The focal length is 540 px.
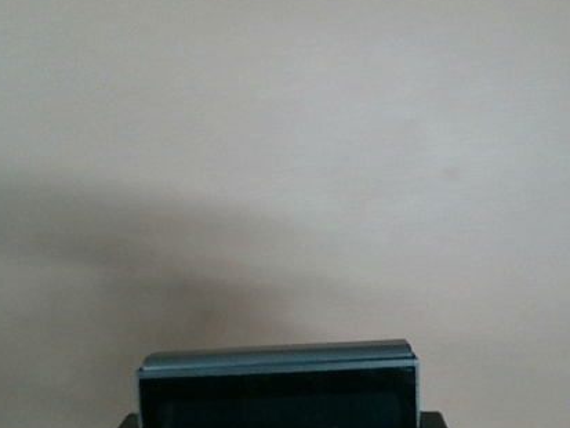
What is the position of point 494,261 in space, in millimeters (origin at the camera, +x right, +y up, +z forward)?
(120, -27, 299)

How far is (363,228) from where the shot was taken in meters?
0.293

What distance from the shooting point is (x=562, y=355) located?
1.000ft

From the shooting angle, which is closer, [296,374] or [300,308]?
[296,374]

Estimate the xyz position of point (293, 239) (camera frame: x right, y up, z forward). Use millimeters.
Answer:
(5, -14, 291)

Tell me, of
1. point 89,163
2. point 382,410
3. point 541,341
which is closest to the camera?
point 382,410

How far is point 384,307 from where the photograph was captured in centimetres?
29.7

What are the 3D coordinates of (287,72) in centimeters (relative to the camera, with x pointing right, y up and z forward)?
(0.2, 7.5, 28.6)

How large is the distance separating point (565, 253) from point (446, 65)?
0.129 m

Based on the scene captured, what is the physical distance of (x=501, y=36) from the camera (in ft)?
0.956

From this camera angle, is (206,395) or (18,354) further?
(18,354)

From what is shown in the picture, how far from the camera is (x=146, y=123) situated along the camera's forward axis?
283 mm

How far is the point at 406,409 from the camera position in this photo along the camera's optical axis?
136 millimetres

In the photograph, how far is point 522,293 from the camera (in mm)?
301

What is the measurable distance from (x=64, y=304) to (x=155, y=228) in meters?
0.062

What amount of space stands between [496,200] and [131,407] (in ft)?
0.761

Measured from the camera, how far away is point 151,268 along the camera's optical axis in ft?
0.945

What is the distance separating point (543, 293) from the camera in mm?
302

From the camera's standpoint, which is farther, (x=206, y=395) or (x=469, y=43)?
(x=469, y=43)

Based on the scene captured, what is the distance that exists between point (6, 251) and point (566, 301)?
12.26 inches

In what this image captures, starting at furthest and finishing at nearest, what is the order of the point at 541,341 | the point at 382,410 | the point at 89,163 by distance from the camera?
the point at 541,341 > the point at 89,163 > the point at 382,410

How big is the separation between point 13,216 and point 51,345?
7.1cm
